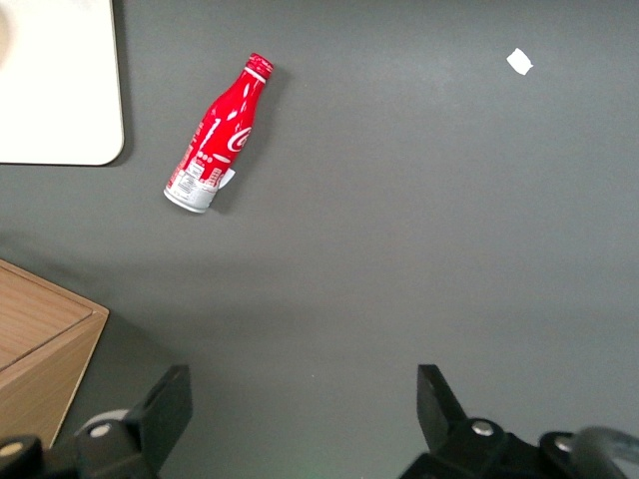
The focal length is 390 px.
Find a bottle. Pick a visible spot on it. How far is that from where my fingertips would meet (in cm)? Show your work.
Where the fingertips would meet: at (300, 372), depth ≈ 15.5 cm
Bottle: at (223, 132), depth ≈ 41.1 cm
Ahead = object depth - fingertip depth = 41.1 - 15.5 = 25.6 cm
Right of the fingertips ≈ -9.8 cm
Down from the fingertips ≈ -16.9 cm
Distance = √(ahead² + right² + down²) = √(25.6² + (-9.8)² + (-16.9)²) = 32.2 cm
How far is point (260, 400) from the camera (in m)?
0.531
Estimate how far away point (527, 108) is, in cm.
45.2
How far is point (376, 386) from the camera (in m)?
0.527
